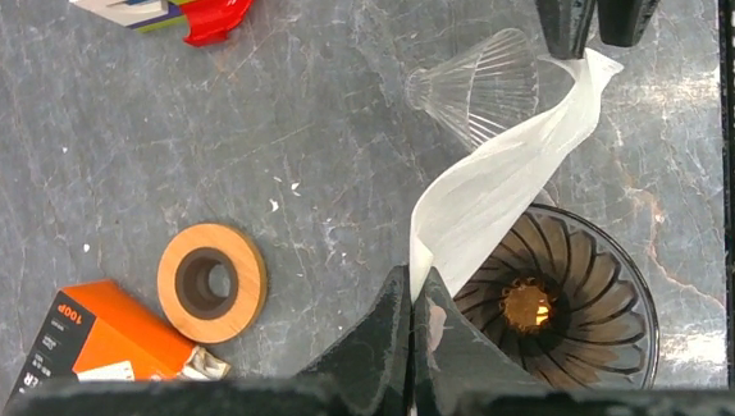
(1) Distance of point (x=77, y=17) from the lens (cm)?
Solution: 56.1 centimetres
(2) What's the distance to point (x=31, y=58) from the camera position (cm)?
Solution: 58.0 centimetres
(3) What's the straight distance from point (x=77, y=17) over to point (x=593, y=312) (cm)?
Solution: 54.9 centimetres
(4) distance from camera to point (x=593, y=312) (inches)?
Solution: 9.5 inches
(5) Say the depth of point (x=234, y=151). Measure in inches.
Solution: 19.6 inches
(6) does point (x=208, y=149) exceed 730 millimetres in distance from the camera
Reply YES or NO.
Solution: NO
